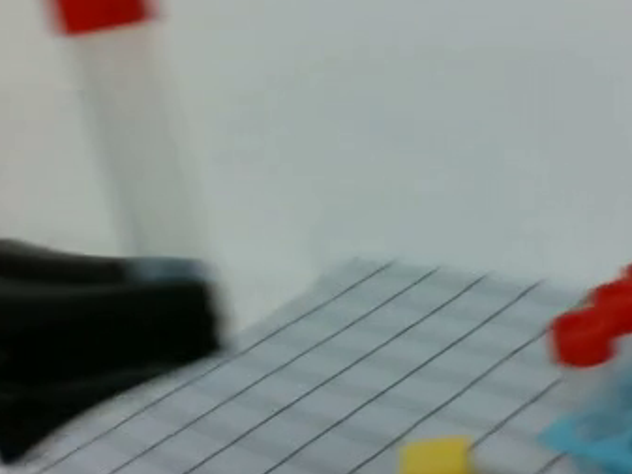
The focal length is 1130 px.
Operator: How far apart are the spot at (426, 341) and the spot at (424, 132) in real space, point to point? Reply in plain English.
Robot: Somewhere around 15.2cm.
Operator: Please report the distance between the lens and the spot at (503, 452). Reply in plain English.
Robot: It's roughly 57.9cm from the lens.
Operator: the depth at the spot at (346, 418)? Reply in plain English.
Robot: I'd estimate 64.6cm.
Operator: Estimate the camera's range to the spot at (542, 272). Reply in plain English.
Robot: About 75.8cm.
Operator: Could you check if the spot at (424, 132) is closer to the camera than 50cm? Write 1 for yes and 0 for no.
Robot: 0
